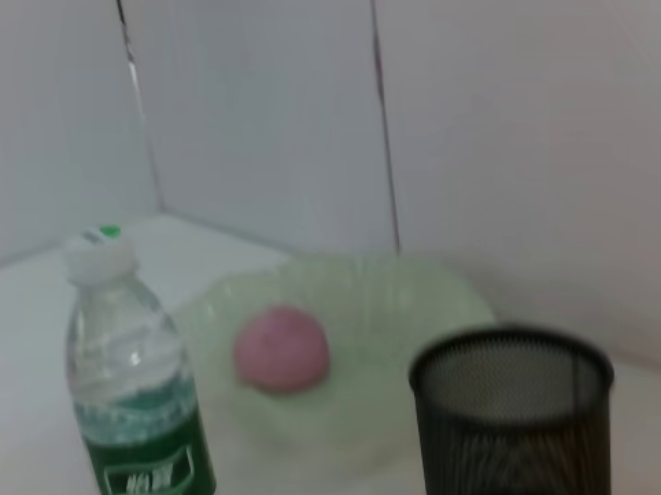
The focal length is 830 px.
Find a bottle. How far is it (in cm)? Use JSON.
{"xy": [136, 409], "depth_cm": 38.4}
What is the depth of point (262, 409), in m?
0.540
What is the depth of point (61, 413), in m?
0.581
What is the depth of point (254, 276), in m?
0.632
